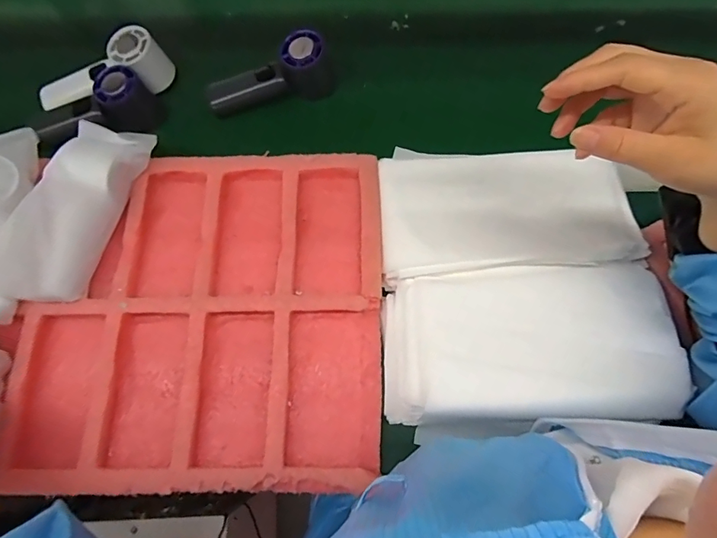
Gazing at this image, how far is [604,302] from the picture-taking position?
0.398 meters

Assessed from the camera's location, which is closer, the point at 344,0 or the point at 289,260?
the point at 289,260

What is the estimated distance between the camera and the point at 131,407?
40.0 centimetres

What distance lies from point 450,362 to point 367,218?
0.536 ft

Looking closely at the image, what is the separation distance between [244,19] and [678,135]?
538 mm

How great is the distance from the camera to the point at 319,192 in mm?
472

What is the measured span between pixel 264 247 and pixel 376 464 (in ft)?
0.781

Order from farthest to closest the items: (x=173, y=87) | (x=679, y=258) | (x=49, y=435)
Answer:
(x=173, y=87)
(x=49, y=435)
(x=679, y=258)

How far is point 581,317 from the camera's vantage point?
39.4 centimetres

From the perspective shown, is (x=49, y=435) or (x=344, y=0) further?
(x=344, y=0)

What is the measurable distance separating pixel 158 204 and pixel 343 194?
19.7 cm

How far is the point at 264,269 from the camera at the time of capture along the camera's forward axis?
0.445 m

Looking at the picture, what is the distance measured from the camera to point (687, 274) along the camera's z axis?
354 millimetres

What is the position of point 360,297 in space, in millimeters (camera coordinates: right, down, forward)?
(2, 28, 421)

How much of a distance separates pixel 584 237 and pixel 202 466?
41.5cm

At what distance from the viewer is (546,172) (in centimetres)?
44.3

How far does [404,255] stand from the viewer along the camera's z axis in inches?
16.79

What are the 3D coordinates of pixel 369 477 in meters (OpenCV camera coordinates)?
(0.009, 0.180, 0.371)

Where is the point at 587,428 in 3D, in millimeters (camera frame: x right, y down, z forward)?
(150, 104, 282)

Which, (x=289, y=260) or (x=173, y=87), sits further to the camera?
(x=173, y=87)

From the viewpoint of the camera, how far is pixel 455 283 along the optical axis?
1.353 ft

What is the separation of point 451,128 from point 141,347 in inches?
17.24

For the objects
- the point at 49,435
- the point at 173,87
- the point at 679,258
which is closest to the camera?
the point at 679,258
